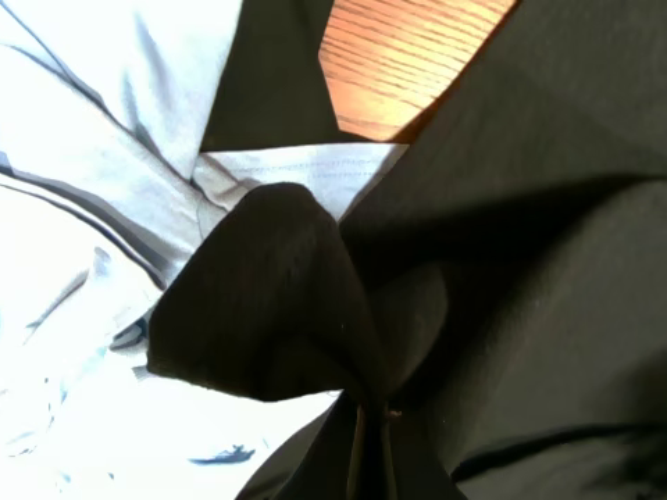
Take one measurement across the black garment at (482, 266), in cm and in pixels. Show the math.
True size ≈ 24.3 cm
Edges: (482, 52), (482, 449)
Size in pixels = 449 - 52 = 397 px
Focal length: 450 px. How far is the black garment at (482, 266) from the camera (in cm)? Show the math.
Distance = focal length * true size / size in pixels = 450 * 24.3 / 397 = 27.5 cm
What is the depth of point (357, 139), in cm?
23.4
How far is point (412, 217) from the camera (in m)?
0.241
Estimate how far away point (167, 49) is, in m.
0.202
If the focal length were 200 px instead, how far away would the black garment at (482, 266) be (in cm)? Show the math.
Distance = focal length * true size / size in pixels = 200 * 24.3 / 397 = 12.2 cm
